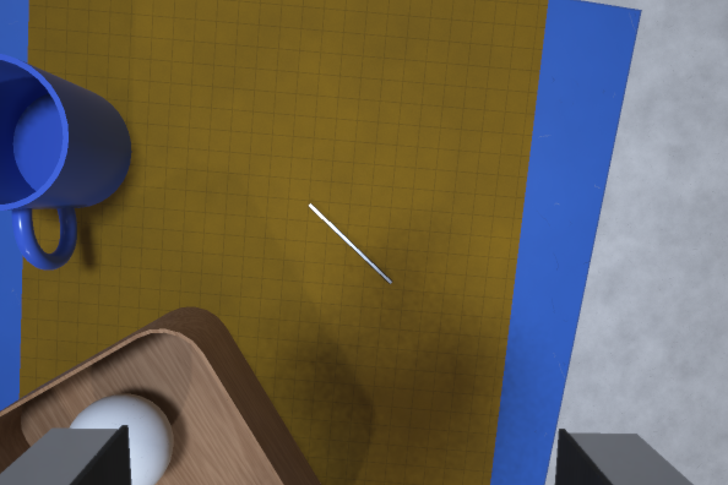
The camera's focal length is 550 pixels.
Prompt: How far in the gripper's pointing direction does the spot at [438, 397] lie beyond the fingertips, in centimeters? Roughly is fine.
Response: 28

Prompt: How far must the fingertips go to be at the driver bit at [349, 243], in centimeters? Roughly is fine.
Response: 28

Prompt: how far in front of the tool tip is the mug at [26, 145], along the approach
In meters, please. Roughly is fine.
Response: 0.28

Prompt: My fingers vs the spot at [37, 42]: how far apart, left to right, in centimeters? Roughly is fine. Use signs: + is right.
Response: -20

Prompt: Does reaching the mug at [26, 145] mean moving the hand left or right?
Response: left

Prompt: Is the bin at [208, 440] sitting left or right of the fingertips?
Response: left

